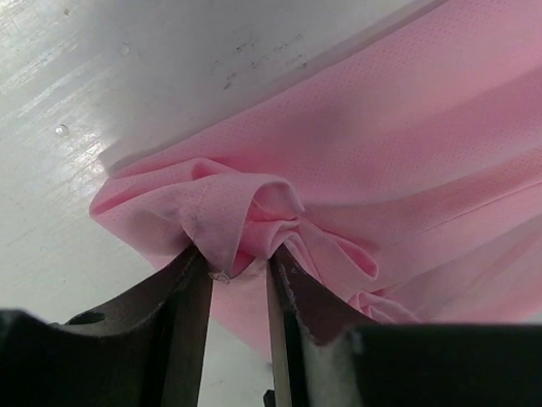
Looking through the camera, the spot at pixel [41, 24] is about 9.6cm away.
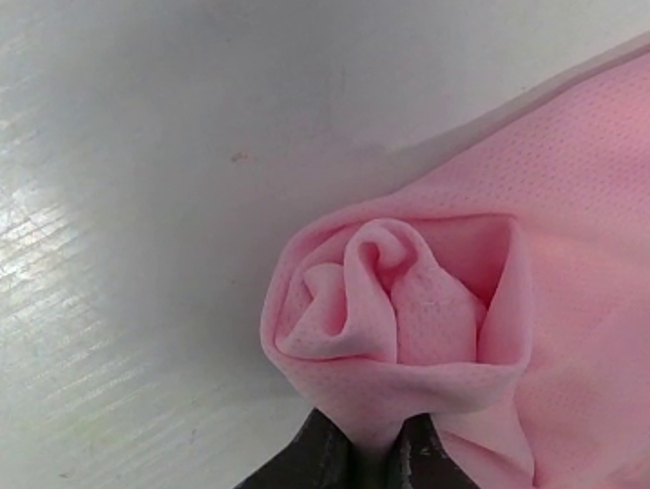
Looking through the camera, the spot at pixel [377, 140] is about 12.7cm away.
